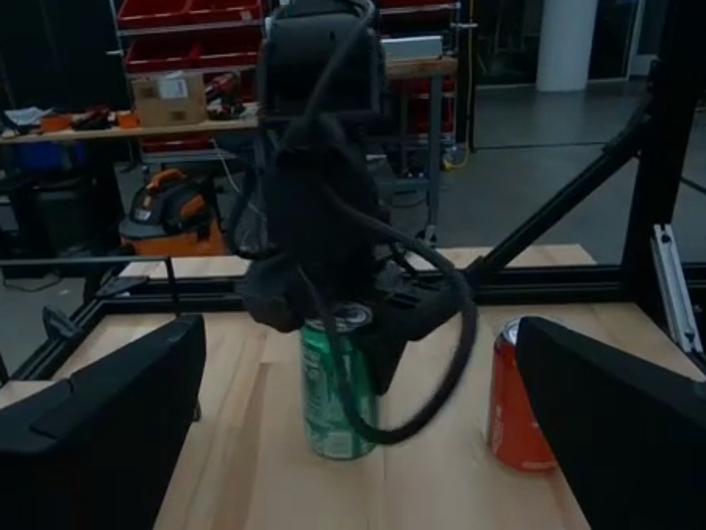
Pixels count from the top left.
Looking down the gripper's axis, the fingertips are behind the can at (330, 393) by 23.5 cm.
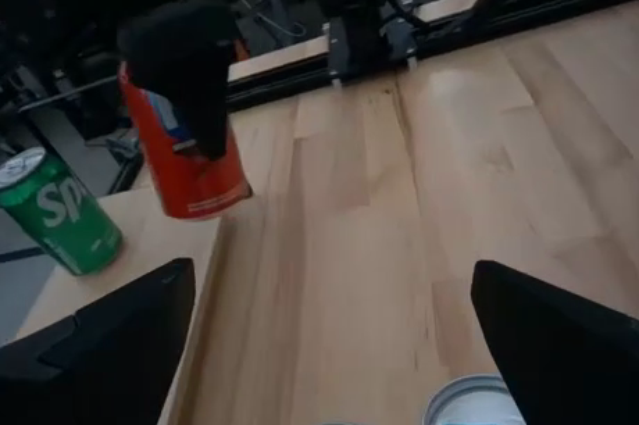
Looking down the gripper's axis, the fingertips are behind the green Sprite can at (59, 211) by 27.2 cm.
